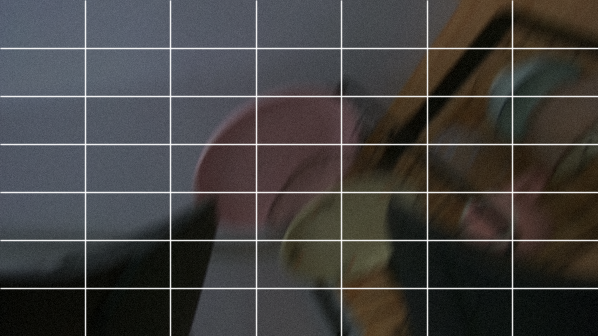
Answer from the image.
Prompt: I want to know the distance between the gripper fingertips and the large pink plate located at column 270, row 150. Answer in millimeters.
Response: 202

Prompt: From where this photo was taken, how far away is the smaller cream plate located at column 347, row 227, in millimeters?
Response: 318

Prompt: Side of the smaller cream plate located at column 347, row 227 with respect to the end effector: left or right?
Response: right

